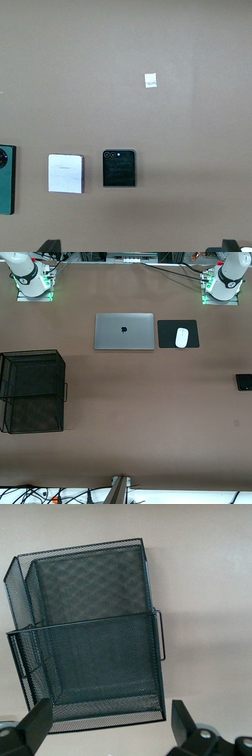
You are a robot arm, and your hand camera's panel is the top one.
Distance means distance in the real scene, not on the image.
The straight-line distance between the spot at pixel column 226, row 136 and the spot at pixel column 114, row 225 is 32.4 centimetres.
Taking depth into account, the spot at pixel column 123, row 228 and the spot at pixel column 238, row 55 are 46.2 centimetres apart.
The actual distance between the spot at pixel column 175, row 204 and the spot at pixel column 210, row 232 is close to 10.4 centimetres.
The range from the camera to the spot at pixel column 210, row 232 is 59.2 centimetres.
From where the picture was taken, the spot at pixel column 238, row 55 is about 57.0 centimetres away.
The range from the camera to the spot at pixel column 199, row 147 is 58.8 centimetres.
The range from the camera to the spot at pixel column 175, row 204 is 59.8 centimetres.
